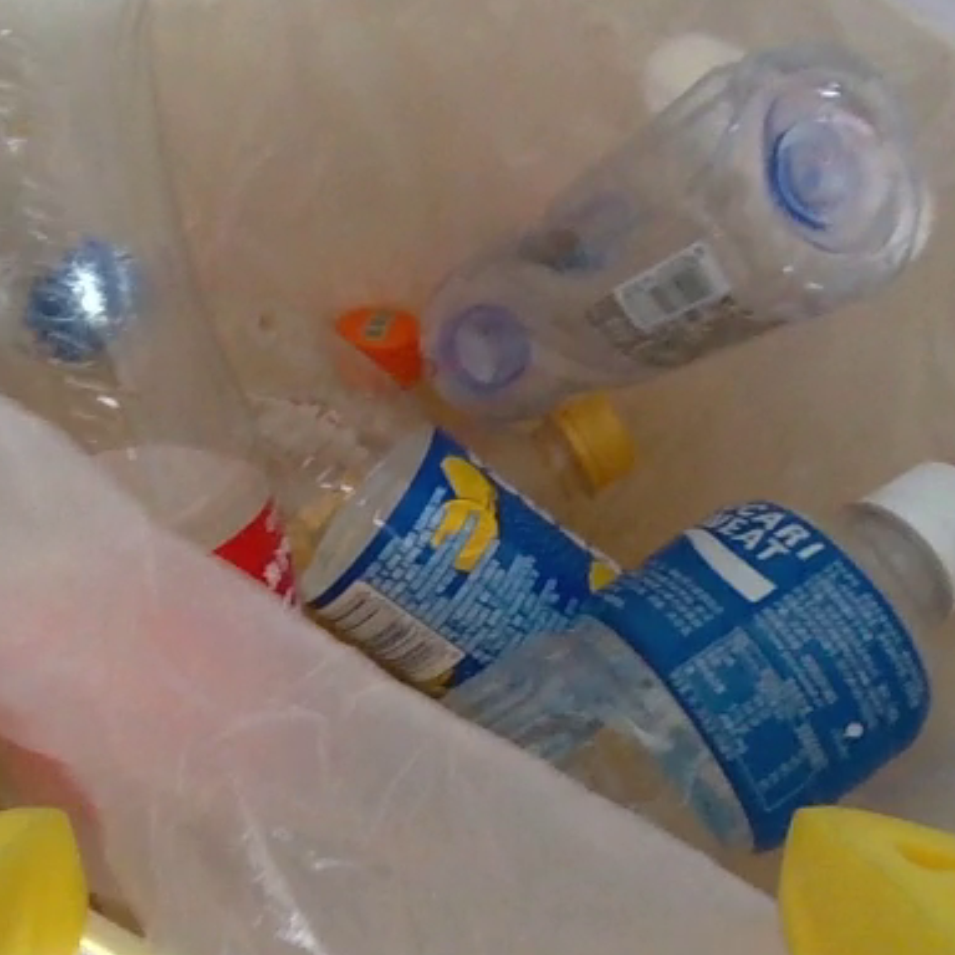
Question: In the camera's image, would moving the bottle located at <742, 677> straight to the right head it toward the white cap located at <941, 503>?
Answer: Yes

Question: If a conveyor moved the bottle located at <742, 677> sideways until it reached the gripper, would it carry the bottle located at <742, 677> right or left in the camera image?
Answer: Left

Question: If the image were displayed upside down on a monitor, which of the bottle located at <742, 677> or the white cap located at <941, 503> would a viewer see further down the screen?
Answer: The white cap

